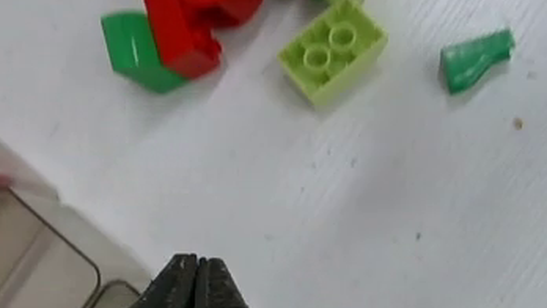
- For a two-finger grasp, how wide is the green wedge? Measure in cm. Roughly is fine.
- 2 centimetres, roughly.
- Let me know the depth of the lime brick. Measure in cm. Roughly is fine.
- About 30 centimetres from the camera.
